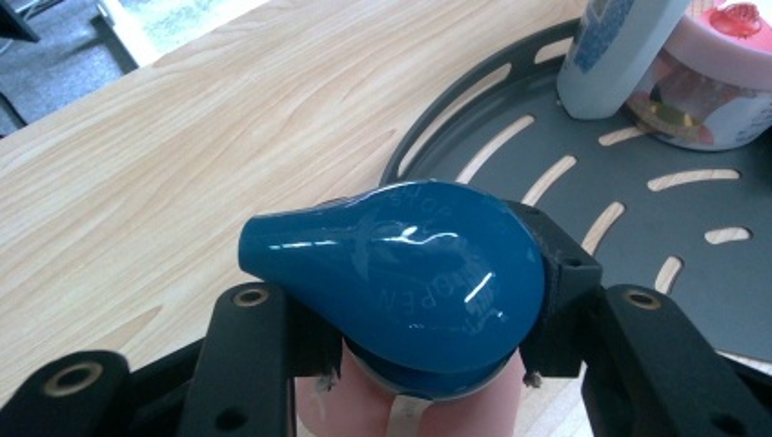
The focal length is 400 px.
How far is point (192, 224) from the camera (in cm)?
24.0
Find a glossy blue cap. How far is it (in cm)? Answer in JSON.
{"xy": [401, 274], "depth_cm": 7.3}
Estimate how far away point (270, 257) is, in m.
0.080
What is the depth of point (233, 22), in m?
0.338
